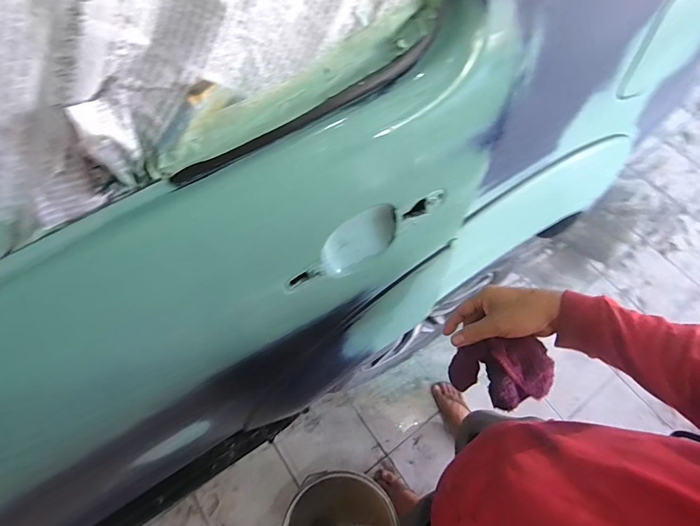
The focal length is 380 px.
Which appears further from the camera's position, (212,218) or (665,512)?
(212,218)

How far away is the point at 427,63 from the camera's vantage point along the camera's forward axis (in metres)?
0.34

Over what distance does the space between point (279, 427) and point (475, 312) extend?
2.602ft

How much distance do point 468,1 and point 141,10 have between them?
0.25 metres

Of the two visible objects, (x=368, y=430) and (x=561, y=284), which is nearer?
(x=368, y=430)

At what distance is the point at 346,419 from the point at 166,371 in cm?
72.0

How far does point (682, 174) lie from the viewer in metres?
2.08

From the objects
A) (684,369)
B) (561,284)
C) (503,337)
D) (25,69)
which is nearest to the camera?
(25,69)

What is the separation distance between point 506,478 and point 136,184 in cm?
40.9

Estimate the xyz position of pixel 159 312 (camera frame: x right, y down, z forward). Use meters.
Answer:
(-0.717, 0.187, 1.433)

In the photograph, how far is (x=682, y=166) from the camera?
2116 millimetres

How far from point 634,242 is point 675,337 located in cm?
180.6

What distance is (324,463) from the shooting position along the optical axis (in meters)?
1.32

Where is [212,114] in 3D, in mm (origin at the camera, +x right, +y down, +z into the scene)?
(-100, -108, 278)

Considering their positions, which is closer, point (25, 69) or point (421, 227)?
point (25, 69)

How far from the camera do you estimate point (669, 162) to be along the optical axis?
209.0 cm

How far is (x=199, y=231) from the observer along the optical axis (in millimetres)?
1035

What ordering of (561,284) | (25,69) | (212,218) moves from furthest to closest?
(561,284) > (212,218) > (25,69)

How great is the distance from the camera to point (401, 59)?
1.091 feet

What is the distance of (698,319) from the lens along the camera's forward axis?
1719 mm

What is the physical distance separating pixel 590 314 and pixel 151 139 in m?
0.45

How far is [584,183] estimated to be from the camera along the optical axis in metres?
0.85

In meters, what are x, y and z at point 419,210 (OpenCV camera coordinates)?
(0.085, -0.064, 0.463)
